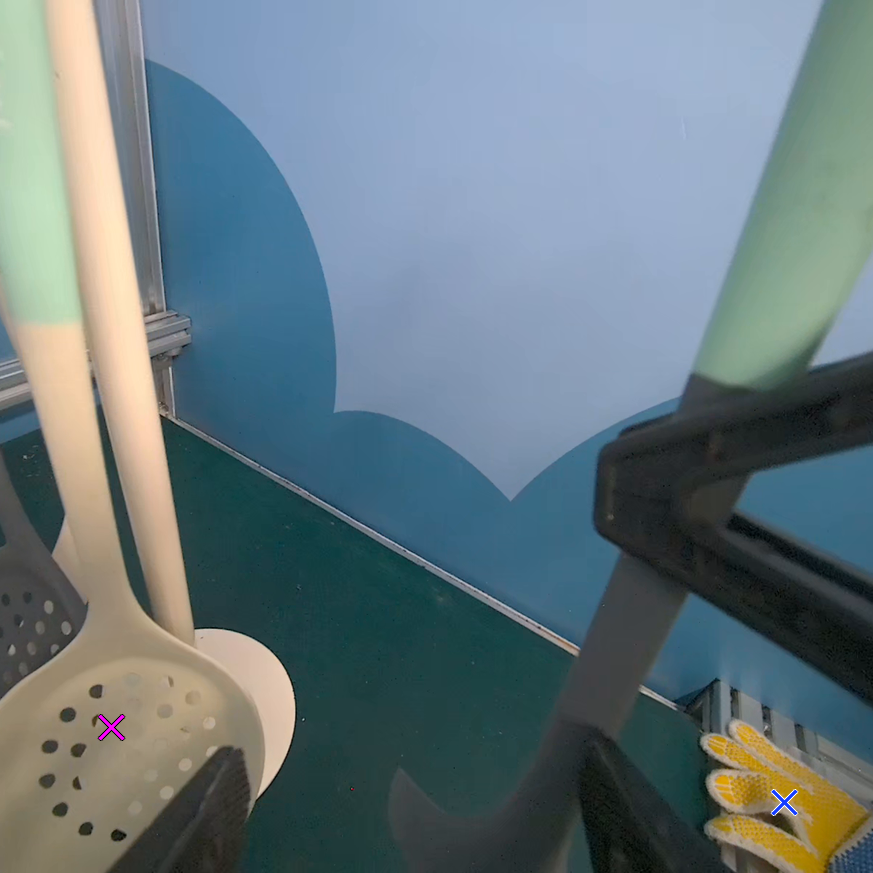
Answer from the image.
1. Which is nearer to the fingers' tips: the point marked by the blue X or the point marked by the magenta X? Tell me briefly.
The point marked by the magenta X, it's closer.
